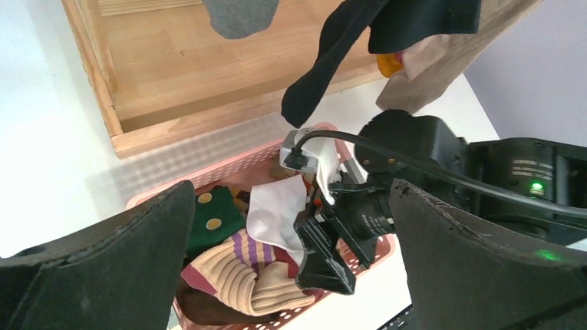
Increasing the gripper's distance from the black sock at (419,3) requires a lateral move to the left.
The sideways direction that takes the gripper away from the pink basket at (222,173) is right.
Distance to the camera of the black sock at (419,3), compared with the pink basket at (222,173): closer.
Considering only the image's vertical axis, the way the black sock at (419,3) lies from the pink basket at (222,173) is up.
